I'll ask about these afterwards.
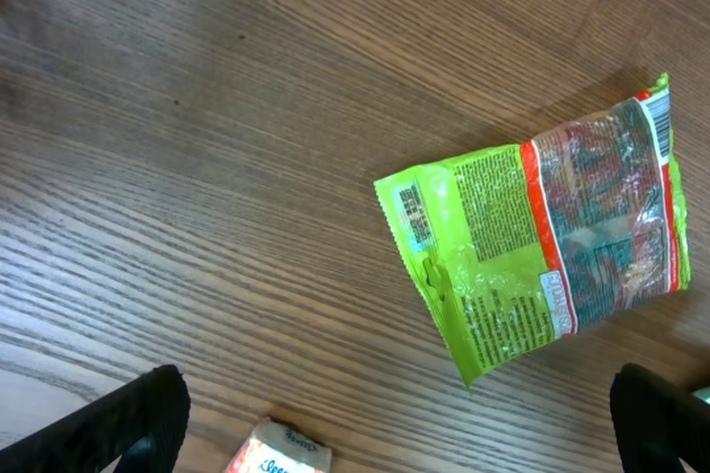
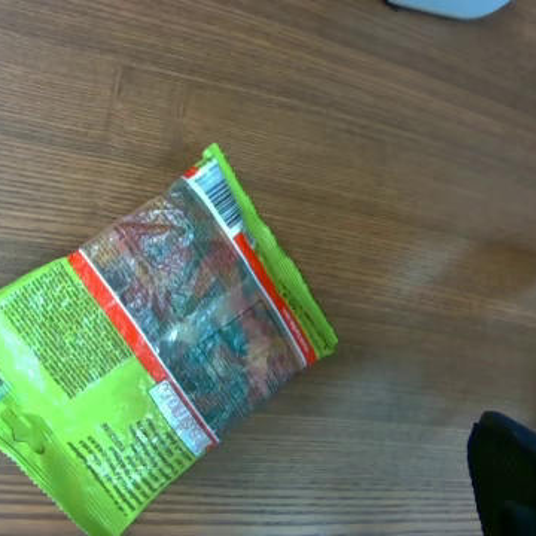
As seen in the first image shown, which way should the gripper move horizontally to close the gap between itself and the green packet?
right
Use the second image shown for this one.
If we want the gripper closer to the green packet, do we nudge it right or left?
left
